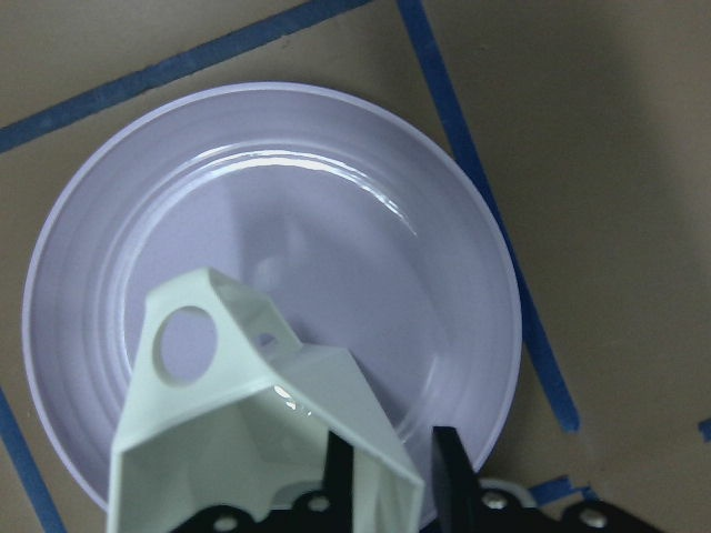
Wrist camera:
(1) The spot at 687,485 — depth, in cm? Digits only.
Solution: 23.6
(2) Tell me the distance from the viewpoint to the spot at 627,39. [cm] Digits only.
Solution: 22.1
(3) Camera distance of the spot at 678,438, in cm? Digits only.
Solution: 23.5
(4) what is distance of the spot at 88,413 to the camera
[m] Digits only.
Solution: 0.217
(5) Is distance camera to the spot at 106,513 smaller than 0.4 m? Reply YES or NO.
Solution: YES
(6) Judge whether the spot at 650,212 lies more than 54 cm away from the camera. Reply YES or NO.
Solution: NO
